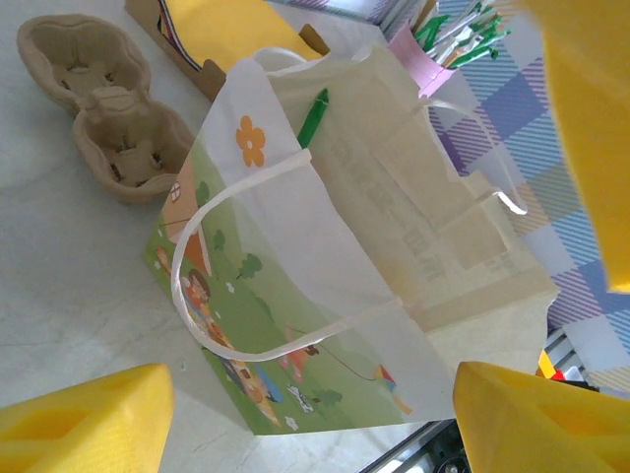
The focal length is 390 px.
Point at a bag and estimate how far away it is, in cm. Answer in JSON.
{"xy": [270, 278], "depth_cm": 22.4}
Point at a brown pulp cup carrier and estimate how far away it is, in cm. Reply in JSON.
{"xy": [86, 63], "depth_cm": 41.9}
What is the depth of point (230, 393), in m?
0.37
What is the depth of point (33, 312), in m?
0.32
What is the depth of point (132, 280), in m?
0.37
